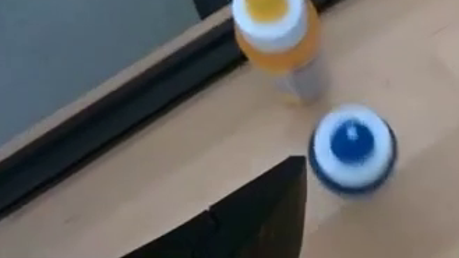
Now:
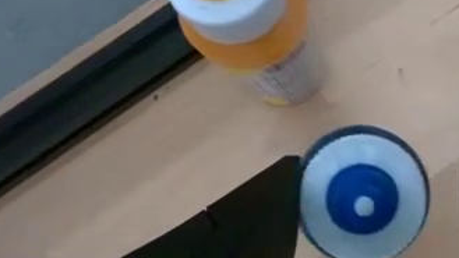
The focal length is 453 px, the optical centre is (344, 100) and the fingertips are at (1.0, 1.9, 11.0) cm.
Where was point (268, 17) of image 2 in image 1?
[296, 36]
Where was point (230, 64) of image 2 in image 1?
[269, 67]
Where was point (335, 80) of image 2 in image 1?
[337, 87]
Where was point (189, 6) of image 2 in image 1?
[249, 27]
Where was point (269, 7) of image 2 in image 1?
[297, 30]
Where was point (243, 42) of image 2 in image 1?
[279, 52]
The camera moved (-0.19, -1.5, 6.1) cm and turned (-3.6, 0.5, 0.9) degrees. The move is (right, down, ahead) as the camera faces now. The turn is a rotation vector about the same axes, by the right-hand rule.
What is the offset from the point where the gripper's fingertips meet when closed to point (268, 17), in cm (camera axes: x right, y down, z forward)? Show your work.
Match in image 1: (296, 36)
Lens distortion: small
Corrected for the turn = (296, 36) rotated by (3.6, -0.5, -0.9) degrees = (290, 7)
Shift in x = 290 - 268 = 22 px
Pixels from centre = 290 - 344 = -54 px
Depth = (focal length * move right - pixels from centre * move ahead) / shift = (453 * (-0.19) - (-54) * 6.1) / 22 = (-86.07 - (-329.4)) / 22 = 243.33 / 22 = 11.1 cm
Right of the camera = (x - centre x) * depth / focal length = (268 - 344) * 11.1 / 453 = -1.9 cm
Down from the camera = (y - centre y) * depth / focal length = (17 - 100) * 11.1 / 453 = -2.0 cm
Offset = (right, down, depth) - fingertips = (-1.9, -2.0, 11.1) - (1.0, 1.9, 11.0) = (-2.9, -3.9, 0.1) cm
Between the fingers? no
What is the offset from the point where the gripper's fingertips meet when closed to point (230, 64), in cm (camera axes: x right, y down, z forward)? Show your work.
Match in image 1: (269, 67)
Lens distortion: small
Corrected for the turn = (269, 67) rotated by (3.6, -0.5, -0.9) degrees = (264, 39)
Shift in x = 264 - 230 = 34 px
Pixels from centre = 264 - 344 = -80 px
Depth = (focal length * move right - pixels from centre * move ahead) / shift = (453 * (-0.19) - (-80) * 6.1) / 34 = (-86.07 - (-488)) / 34 = 401.93 / 34 = 11.8 cm
Right of the camera = (x - centre x) * depth / focal length = (230 - 344) * 11.8 / 453 = -3.0 cm
Down from the camera = (y - centre y) * depth / focal length = (64 - 100) * 11.8 / 453 = -0.9 cm
Offset = (right, down, depth) - fingertips = (-3.0, -0.9, 11.8) - (1.0, 1.9, 11.0) = (-4.0, -2.8, 0.8) cm
Between the fingers? no
